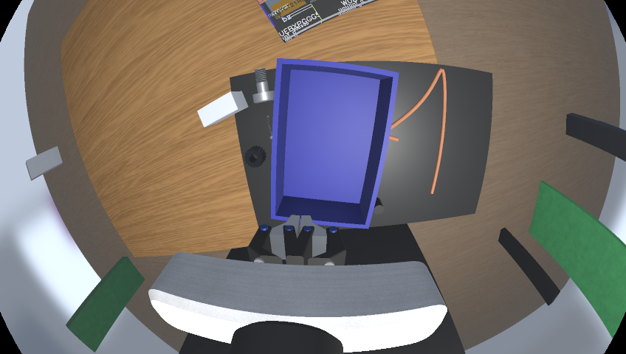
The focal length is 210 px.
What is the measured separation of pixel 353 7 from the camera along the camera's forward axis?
221 millimetres

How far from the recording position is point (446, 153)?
29.4 cm

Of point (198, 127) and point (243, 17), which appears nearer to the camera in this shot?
point (243, 17)

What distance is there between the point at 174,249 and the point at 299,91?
460mm

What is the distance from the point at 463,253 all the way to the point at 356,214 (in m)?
1.56

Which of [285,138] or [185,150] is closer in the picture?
[285,138]

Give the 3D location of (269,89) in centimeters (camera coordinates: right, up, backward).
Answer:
(-6.1, 12.3, -27.7)

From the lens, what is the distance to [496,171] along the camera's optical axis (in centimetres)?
101.8

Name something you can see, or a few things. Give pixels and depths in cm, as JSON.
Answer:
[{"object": "block", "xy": [222, 108], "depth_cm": 25.1}, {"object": "bolt", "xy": [269, 126], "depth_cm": 29.2}, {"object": "gear", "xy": [252, 158], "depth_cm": 31.0}, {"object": "bin", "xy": [329, 140], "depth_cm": 29.8}, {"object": "cap", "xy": [378, 206], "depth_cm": 30.9}]

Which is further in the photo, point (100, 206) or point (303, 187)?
point (100, 206)

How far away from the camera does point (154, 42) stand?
9.67 inches

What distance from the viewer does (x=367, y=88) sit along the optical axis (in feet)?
0.87

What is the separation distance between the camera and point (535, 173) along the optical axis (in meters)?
0.99

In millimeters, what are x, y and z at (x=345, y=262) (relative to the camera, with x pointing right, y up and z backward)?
(122, -316, -738)

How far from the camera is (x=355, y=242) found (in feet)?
2.70

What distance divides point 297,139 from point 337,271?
237mm

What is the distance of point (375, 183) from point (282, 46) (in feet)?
0.73

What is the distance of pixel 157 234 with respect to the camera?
40.8 centimetres
